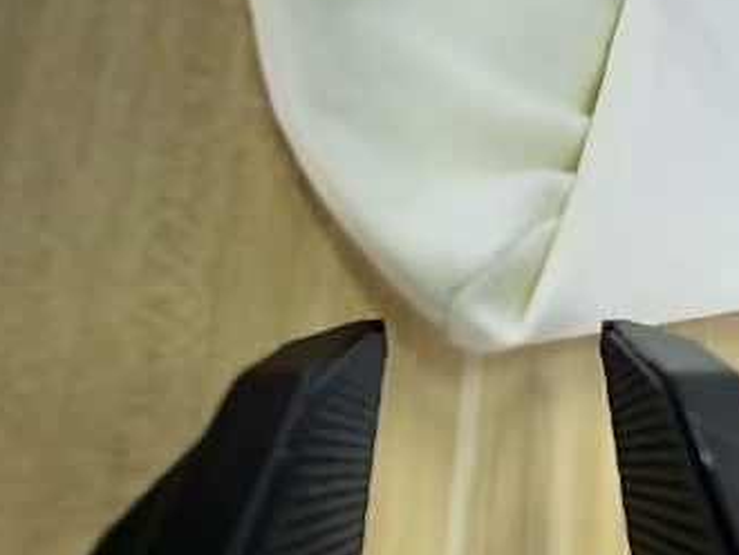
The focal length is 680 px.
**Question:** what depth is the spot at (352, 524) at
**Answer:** 7.9cm

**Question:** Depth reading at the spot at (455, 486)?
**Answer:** 12.0cm

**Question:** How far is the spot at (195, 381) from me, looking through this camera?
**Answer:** 10.0cm

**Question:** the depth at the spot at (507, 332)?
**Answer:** 11.1cm

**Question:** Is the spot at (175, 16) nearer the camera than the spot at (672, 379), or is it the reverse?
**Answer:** the spot at (672, 379)

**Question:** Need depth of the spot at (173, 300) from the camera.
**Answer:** 10.0cm

